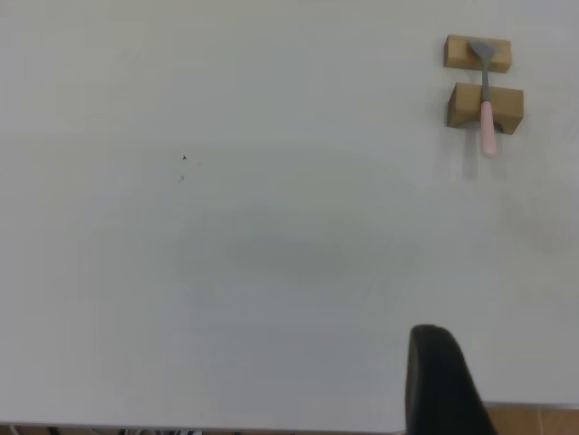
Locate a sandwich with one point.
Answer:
I can't find the sandwich in this picture.
Give a pixel on the pink spoon, and its distance along the optical axis in cm.
Answer:
(x=487, y=102), 55.3 cm
